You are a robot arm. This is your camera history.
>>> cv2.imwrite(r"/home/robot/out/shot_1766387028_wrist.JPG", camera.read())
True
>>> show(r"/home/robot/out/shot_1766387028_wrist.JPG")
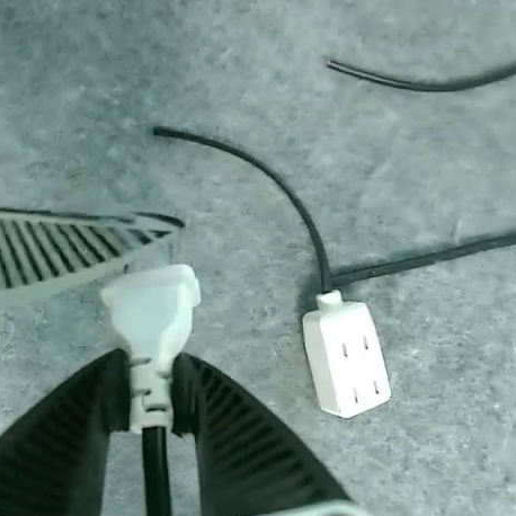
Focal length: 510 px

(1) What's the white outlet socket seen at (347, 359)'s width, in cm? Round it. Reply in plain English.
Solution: The width across the white outlet socket seen at (347, 359) works out to 3 cm.
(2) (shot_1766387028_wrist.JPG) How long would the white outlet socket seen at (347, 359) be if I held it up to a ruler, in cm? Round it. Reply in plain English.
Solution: End to end, the white outlet socket seen at (347, 359) spans about 6 cm.
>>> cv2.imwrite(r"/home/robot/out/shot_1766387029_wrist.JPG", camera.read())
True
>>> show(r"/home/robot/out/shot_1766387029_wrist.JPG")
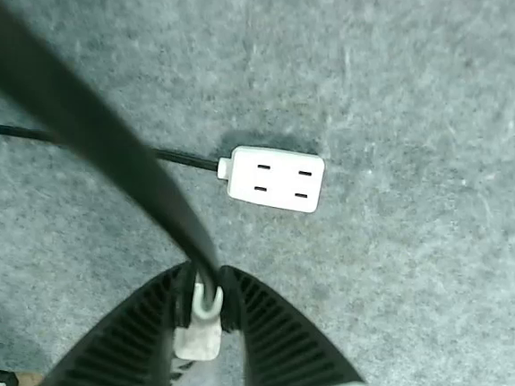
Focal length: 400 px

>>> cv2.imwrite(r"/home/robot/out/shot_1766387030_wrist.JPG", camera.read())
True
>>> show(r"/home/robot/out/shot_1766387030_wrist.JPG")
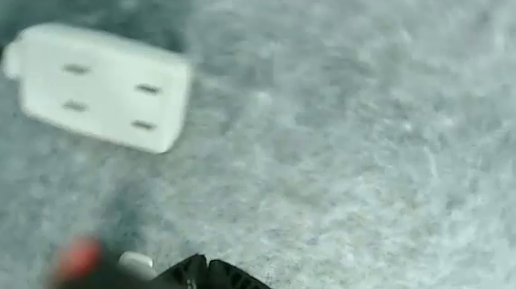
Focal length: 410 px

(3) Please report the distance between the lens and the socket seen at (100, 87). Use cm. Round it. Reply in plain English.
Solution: In this image, the depth of the socket seen at (100, 87) is roughly 13 cm.
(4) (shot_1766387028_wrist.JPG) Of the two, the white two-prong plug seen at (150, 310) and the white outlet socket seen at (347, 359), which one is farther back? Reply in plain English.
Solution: For the white two-prong plug seen at (150, 310) versus the white outlet socket seen at (347, 359), the deeper object is the white outlet socket.
